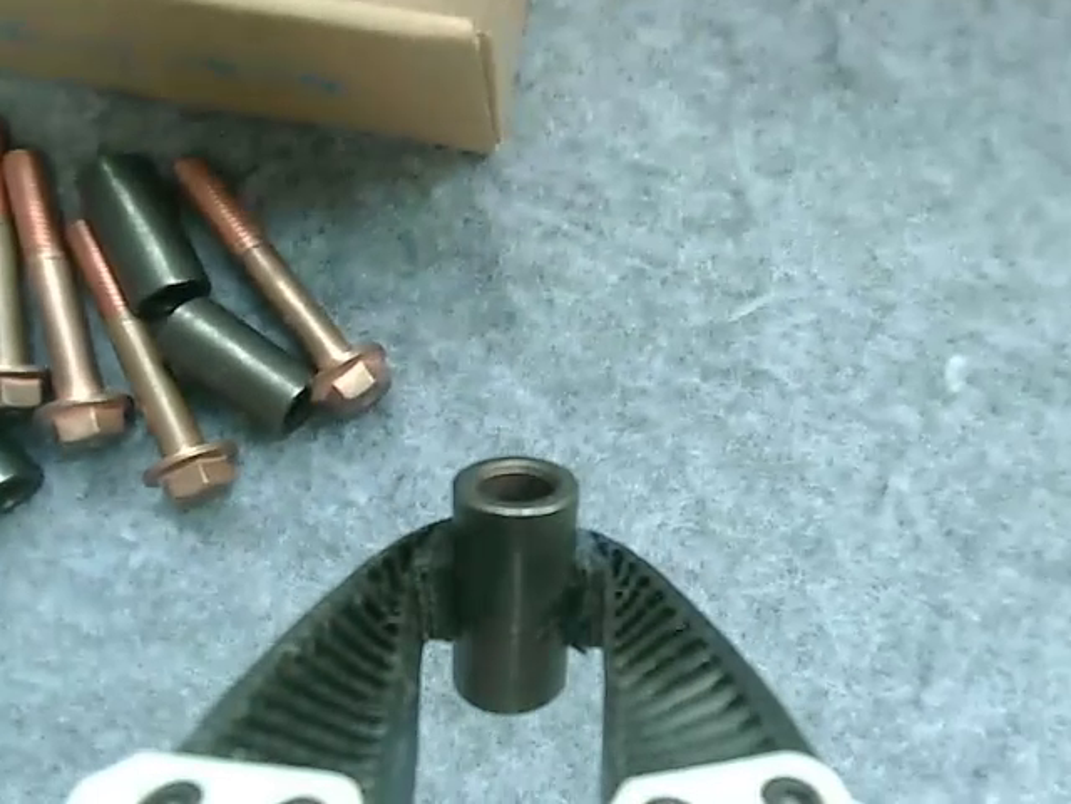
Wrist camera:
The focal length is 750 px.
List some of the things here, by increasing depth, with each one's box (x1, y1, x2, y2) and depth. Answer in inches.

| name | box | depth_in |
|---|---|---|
| cardboard box | [0, 0, 525, 152] | 5.9 |
| copper flange bolt | [67, 221, 236, 504] | 6.6 |
| copper flange bolt | [3, 149, 131, 446] | 6.7 |
| copper flange bolt | [174, 157, 390, 415] | 6.7 |
| copper flange bolt | [0, 173, 47, 410] | 6.8 |

